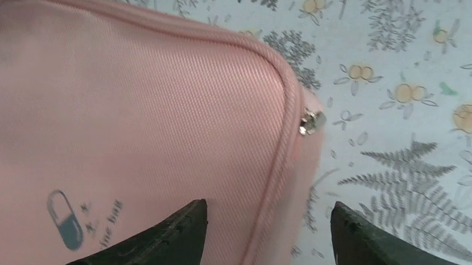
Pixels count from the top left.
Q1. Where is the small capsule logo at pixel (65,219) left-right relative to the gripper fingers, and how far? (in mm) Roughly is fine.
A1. left: 124

